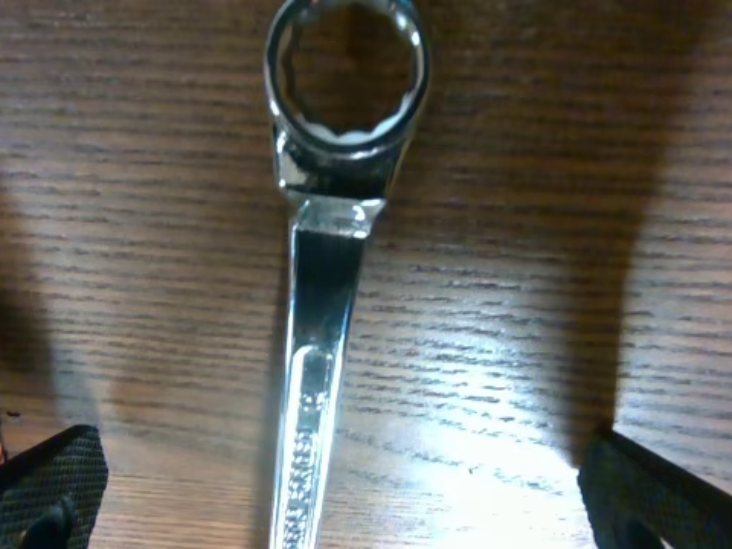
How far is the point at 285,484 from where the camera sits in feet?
0.338

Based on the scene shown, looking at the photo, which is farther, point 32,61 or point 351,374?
point 351,374

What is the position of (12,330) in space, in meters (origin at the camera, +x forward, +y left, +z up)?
(0.087, 0.065, -0.010)

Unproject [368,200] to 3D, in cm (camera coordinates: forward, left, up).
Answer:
(6.8, 0.0, 1.0)

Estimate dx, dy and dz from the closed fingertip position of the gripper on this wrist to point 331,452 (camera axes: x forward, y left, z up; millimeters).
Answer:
(6, 2, -2)

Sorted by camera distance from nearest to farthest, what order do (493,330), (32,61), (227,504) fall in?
(32,61) < (493,330) < (227,504)

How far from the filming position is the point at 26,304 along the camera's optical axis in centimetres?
8.4

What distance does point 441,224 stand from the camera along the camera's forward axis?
76 millimetres

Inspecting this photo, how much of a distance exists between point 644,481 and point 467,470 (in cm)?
3.5

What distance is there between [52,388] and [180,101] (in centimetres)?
6.5

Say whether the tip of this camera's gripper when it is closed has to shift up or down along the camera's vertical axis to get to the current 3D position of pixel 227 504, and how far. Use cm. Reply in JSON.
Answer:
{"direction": "down", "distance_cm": 1.8}

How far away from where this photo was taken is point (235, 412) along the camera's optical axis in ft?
0.318

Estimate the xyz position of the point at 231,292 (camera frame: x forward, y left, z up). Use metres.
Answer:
(0.083, 0.023, -0.003)

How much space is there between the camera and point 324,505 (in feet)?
0.362

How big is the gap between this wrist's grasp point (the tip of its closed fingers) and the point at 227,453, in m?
0.026

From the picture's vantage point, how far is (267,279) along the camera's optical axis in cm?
8.2

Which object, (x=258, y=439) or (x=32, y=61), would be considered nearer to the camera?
(x=32, y=61)

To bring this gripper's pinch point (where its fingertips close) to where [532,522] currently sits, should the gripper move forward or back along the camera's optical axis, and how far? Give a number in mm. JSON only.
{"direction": "forward", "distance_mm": 18}

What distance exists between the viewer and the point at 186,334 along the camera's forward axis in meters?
0.087

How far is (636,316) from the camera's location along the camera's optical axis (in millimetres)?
84

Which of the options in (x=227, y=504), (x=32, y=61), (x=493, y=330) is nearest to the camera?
(x=32, y=61)

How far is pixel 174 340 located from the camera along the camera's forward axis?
0.289ft

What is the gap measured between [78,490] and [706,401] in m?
0.114

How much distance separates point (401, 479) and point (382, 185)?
0.068m

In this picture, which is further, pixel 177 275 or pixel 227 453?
pixel 227 453
